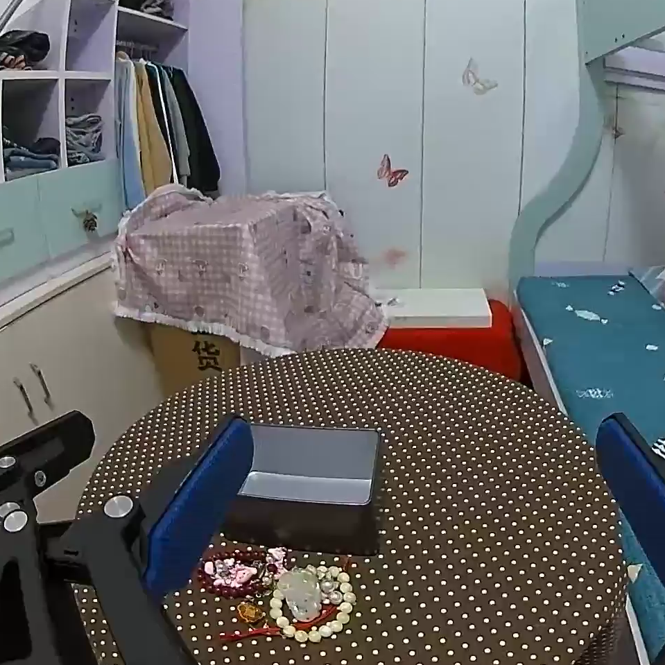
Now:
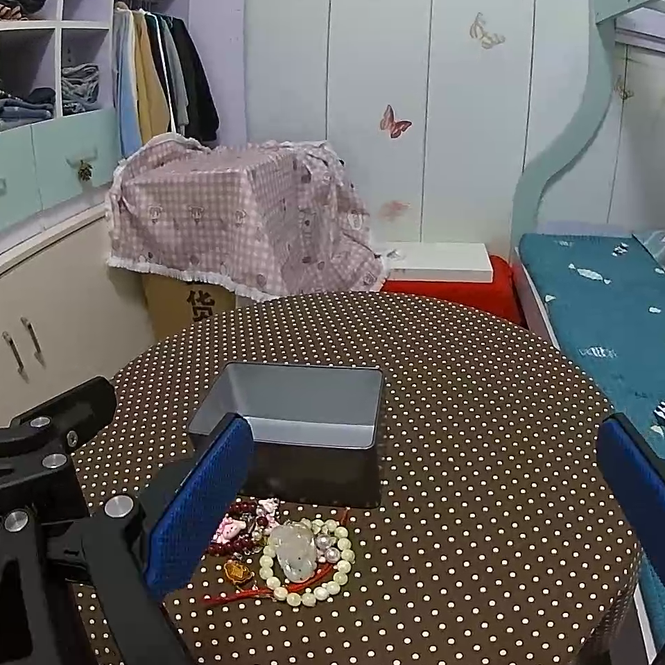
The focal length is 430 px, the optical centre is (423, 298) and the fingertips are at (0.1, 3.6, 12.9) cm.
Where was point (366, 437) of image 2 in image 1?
[364, 491]
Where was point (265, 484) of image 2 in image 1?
[273, 534]
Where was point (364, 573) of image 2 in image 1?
[364, 613]
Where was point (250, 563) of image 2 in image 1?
[261, 604]
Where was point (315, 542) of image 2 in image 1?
[320, 586]
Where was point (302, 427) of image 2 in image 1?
[304, 482]
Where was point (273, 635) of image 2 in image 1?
out of view
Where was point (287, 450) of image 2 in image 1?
[291, 505]
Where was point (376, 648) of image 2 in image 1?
out of view
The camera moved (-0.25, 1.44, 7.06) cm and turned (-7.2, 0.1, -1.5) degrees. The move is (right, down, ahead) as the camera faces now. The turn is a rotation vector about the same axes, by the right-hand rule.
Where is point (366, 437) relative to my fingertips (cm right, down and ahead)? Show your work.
Same point in image 1: (364, 491)
Lens distortion: too large to triangulate
Depth by eye: about 27.8 cm
Right of the camera: about -3.9 cm
Down from the camera: about 9.4 cm
Offset = (right, down, depth) - fingertips = (-3.9, 9.4, 27.8) - (0.1, 3.6, 12.9) = (-4.0, 5.8, 14.9) cm
Would the fingertips close on that exact spot? no
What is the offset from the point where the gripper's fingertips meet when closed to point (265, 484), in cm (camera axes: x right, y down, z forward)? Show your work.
Same point in image 1: (273, 534)
Lens distortion: too large to triangulate
Depth by eye: about 28.7 cm
Right of the camera: about -12.0 cm
Down from the camera: about 14.0 cm
Offset = (right, down, depth) - fingertips = (-12.0, 14.0, 28.7) - (0.1, 3.6, 12.9) = (-12.1, 10.4, 15.8) cm
Would the fingertips close on that exact spot? no
